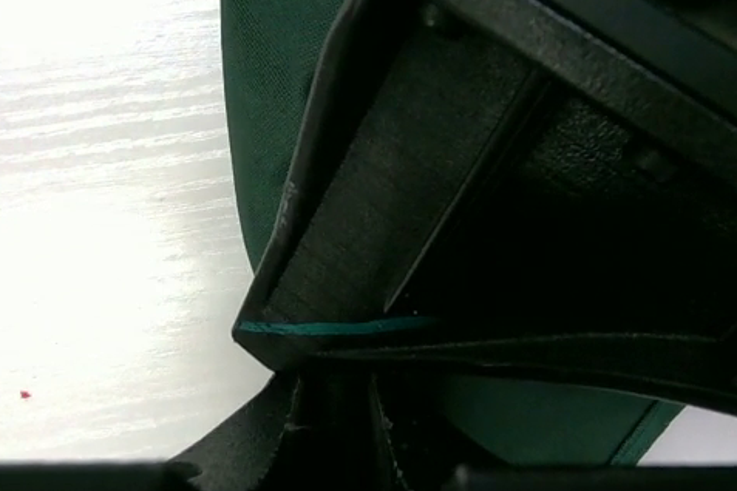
How far left or right of the fingertips is the napkin near 263,51?
Answer:
1.5 cm to the left
How much more forward travel do the fingers need to be level with the napkin near 263,51?
Answer:
4.0 cm
